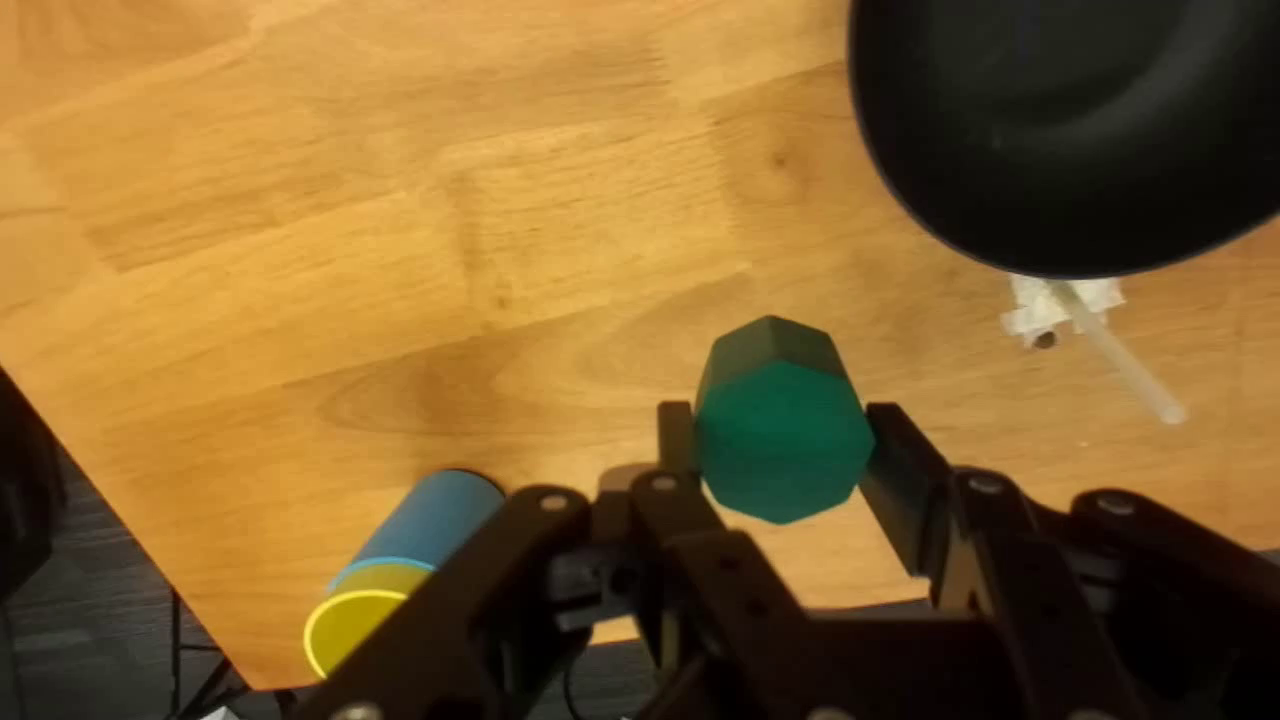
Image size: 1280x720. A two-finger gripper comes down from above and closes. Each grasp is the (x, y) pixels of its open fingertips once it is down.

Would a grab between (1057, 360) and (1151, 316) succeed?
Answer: Yes

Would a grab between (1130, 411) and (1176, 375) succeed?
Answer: Yes

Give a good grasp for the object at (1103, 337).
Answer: [[1112, 398], [1163, 360]]

